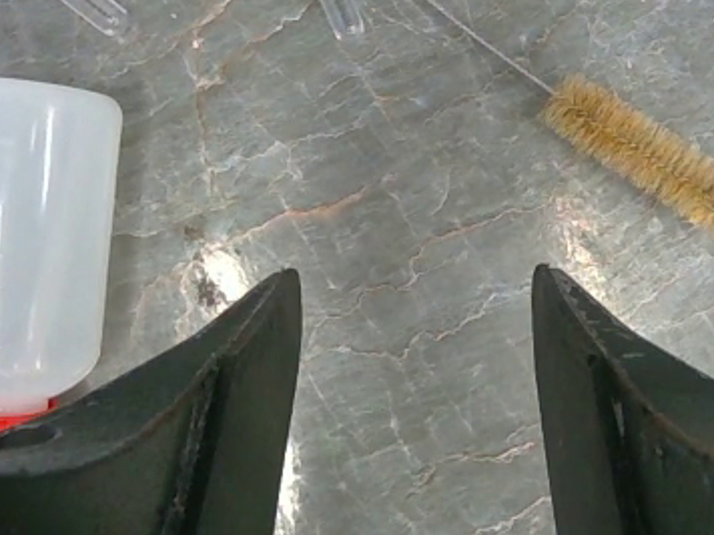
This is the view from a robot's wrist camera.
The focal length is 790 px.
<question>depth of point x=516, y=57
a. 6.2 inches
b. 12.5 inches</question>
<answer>b</answer>
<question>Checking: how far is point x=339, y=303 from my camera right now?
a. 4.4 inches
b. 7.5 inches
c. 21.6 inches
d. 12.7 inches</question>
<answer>d</answer>
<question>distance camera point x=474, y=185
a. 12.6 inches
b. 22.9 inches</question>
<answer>a</answer>
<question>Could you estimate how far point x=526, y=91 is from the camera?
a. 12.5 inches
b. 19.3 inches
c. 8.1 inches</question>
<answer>a</answer>
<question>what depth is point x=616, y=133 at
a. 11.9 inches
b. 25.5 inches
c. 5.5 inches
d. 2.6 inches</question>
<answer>a</answer>
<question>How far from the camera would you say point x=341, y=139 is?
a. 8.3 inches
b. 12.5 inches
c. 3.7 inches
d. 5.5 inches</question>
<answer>b</answer>
